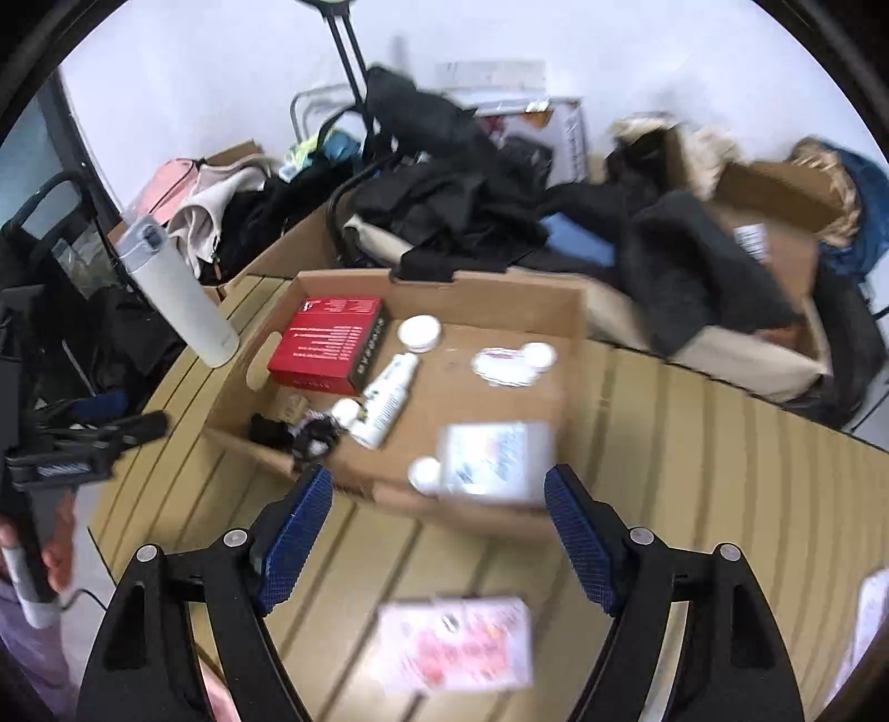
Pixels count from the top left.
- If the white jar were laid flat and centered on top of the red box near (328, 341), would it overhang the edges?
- no
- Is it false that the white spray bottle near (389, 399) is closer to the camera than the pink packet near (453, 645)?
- yes
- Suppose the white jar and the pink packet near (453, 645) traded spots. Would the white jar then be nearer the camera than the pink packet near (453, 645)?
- yes
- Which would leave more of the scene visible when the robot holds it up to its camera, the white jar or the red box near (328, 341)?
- the white jar
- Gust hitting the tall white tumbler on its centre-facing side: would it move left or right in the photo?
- left
